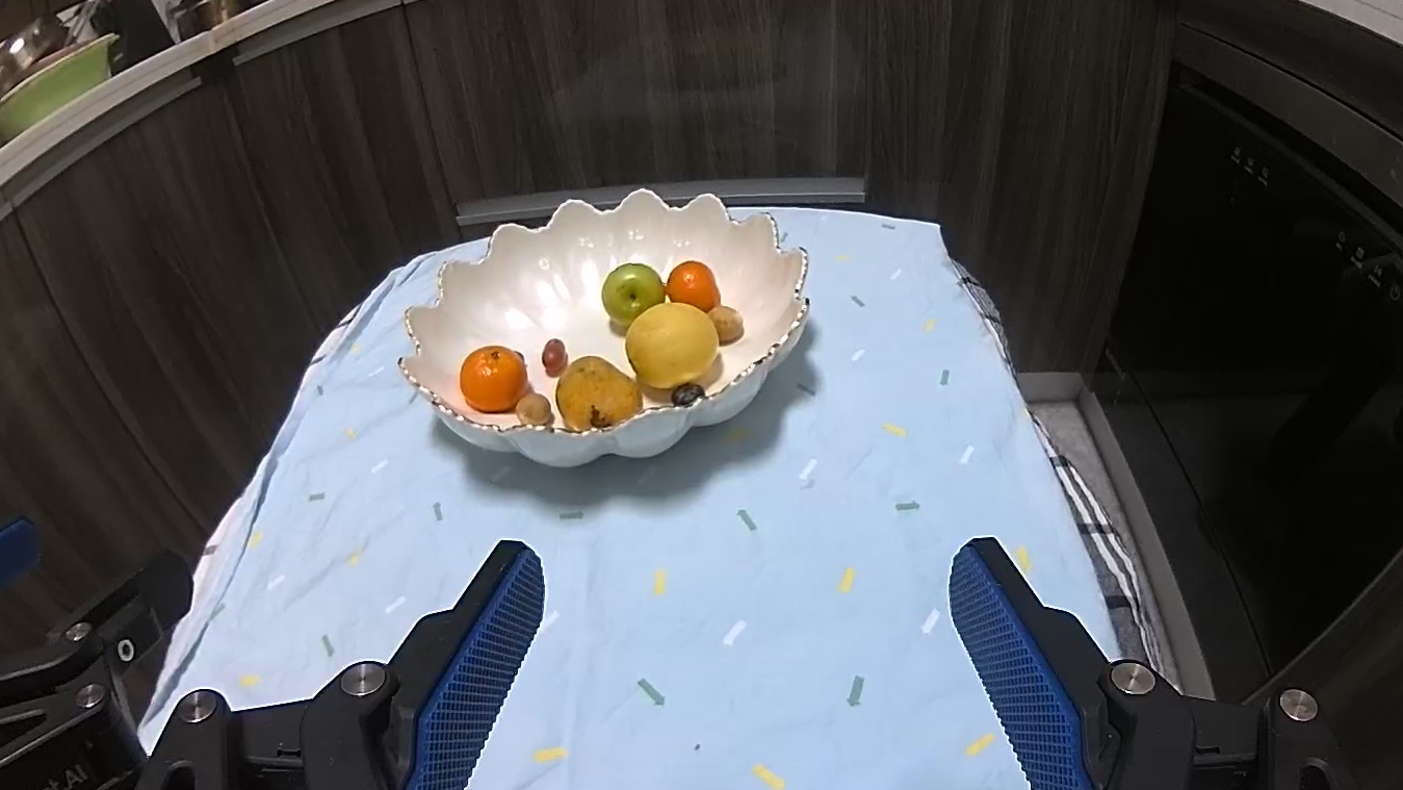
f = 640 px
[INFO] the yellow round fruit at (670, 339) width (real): 5.9 centimeters
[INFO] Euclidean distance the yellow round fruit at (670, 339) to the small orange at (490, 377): 12.3 centimeters
